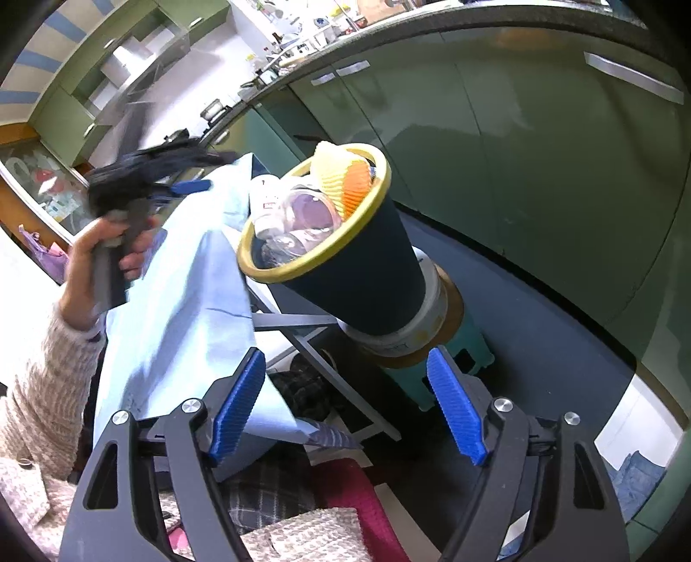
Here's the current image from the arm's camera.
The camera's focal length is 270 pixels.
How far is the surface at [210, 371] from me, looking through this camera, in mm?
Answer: 196
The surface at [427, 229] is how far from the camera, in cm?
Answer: 106.3
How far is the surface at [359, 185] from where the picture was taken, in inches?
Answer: 10.5
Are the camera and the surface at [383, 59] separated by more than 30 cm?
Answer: Yes
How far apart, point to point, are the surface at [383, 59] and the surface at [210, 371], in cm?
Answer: 63.6
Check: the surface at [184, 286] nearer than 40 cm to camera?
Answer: Yes
